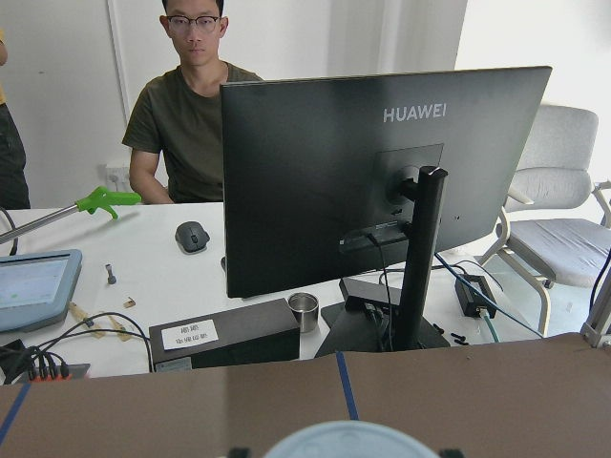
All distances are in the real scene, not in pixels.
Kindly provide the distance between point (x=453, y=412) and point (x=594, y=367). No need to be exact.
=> 22 cm
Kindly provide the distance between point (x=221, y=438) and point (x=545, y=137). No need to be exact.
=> 176 cm
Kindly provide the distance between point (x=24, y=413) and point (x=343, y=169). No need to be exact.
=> 49 cm
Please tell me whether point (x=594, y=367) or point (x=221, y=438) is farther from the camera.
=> point (x=594, y=367)
